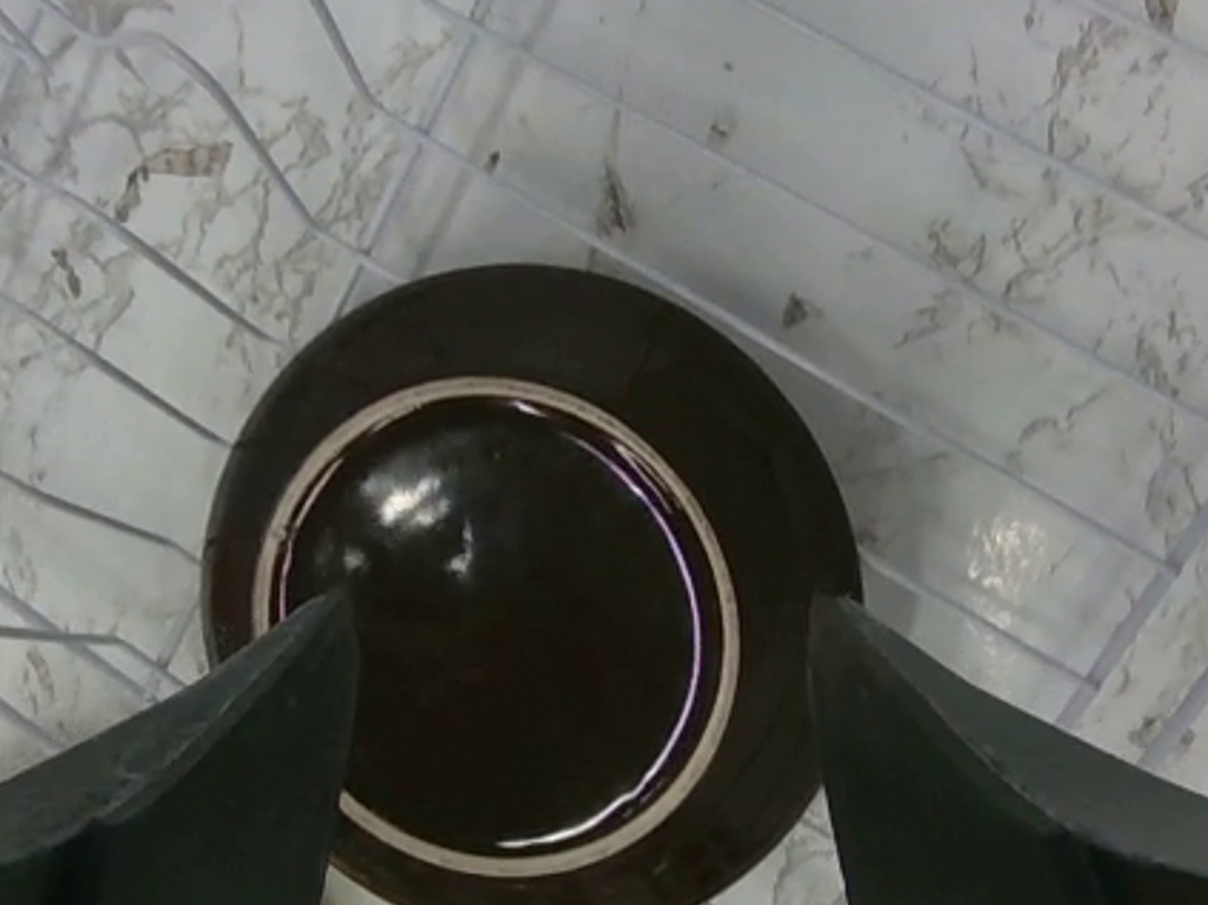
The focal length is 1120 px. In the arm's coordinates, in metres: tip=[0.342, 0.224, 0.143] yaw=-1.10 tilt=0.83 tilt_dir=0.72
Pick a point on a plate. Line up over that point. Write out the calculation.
Plate: pixel (578, 518)
Where the gripper would land: (688, 540)
Error right in the image ≈ -0.024 m
Error up in the image ≈ 0.003 m
Image right, in the arm's axes = (cos(yaw), sin(yaw)) = (cos(-1.10), sin(-1.10)) = (0.454, -0.891)
Image up, in the arm's axes = (-sin(yaw), cos(yaw)) = (0.891, 0.454)
Move = error right × image right + error up × image up = -0.024 × (0.454, -0.891) + 0.003 × (0.891, 0.454) = (-0.008, 0.023) m
Target = tip + move = (0.342, 0.224) + (-0.008, 0.023) = (0.334, 0.247) m
Length of the move = √((-0.008)² + 0.023²) = 0.024 m
Lined up to begin with (within 0.02 m)? 0.024 ≥ 0.02, so no
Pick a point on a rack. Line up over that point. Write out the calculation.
Rack: pixel (621, 75)
Where the gripper would land: (688, 540)
Error right in the image ≈ -0.023 m
Error up in the image ≈ 0.106 m
Image right, in the arm's axes = (cos(yaw), sin(yaw)) = (cos(-1.10), sin(-1.10)) = (0.454, -0.891)
Image up, in the arm's axes = (-sin(yaw), cos(yaw)) = (0.891, 0.454)
Move = error right × image right + error up × image up = -0.023 × (0.454, -0.891) + 0.106 × (0.891, 0.454) = (0.084, 0.069) m
Target = tip + move = (0.342, 0.224) + (0.084, 0.069) = (0.426, 0.293) m
Length of the move = √(0.084² + 0.069²) = 0.109 m
Lined up to begin with (within 0.02 m)? 0.109 ≥ 0.02, so no
